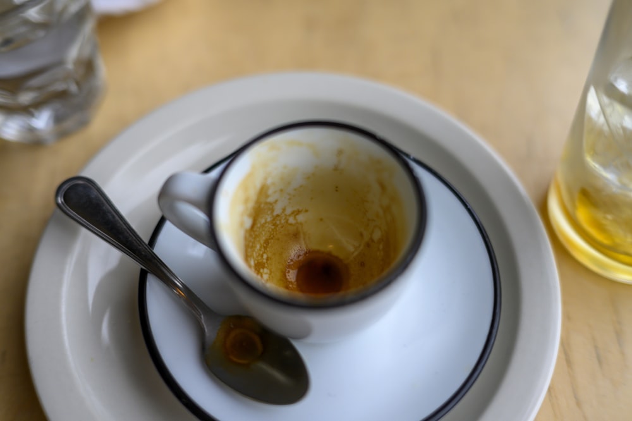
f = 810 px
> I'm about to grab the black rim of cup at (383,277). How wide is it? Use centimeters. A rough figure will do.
6 centimeters
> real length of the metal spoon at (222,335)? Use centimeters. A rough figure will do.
10 centimeters
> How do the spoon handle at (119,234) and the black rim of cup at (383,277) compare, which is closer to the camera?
the black rim of cup
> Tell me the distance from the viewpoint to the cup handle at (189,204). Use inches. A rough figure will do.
10 inches
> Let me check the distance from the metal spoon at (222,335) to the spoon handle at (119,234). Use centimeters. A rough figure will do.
5 centimeters
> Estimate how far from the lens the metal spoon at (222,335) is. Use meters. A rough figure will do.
0.25 meters
